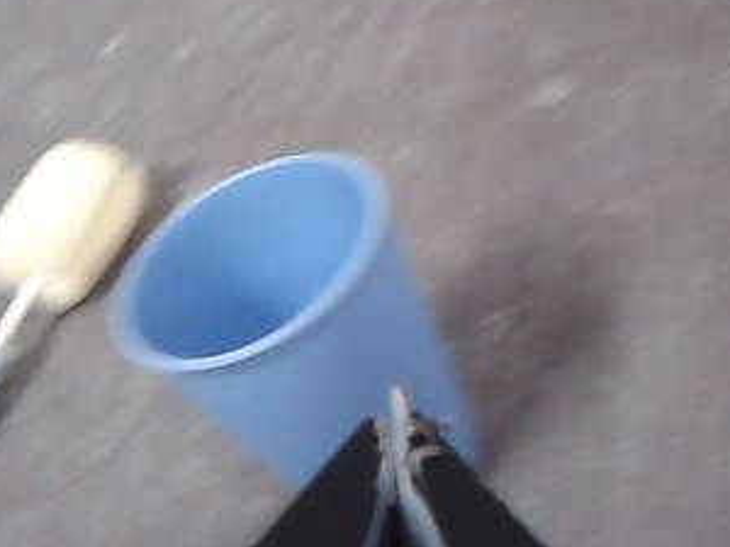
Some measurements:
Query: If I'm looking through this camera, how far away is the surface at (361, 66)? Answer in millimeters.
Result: ~569 millimeters.
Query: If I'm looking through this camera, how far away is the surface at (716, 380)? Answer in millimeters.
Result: ~342 millimeters.
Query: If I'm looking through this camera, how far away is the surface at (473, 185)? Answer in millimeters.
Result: ~461 millimeters.
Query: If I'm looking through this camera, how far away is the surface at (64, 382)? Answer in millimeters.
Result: ~487 millimeters.
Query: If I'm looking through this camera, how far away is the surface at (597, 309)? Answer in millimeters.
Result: ~384 millimeters.
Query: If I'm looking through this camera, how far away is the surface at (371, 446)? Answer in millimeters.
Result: ~115 millimeters.
